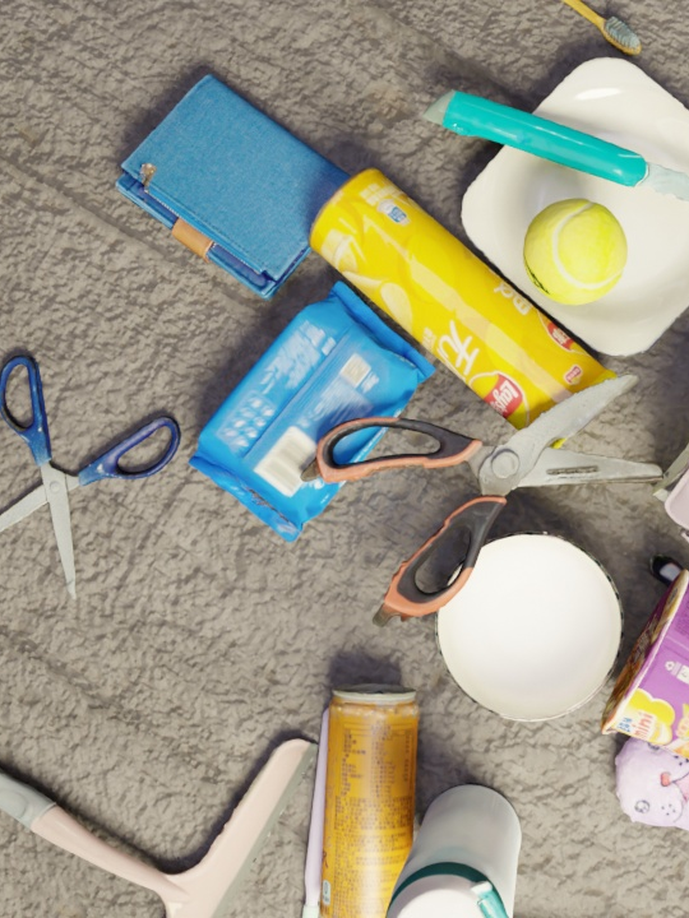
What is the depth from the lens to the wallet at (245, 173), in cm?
79.3
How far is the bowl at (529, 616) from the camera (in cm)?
74.8
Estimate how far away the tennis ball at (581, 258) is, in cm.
72.9
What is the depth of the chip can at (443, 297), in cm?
76.3
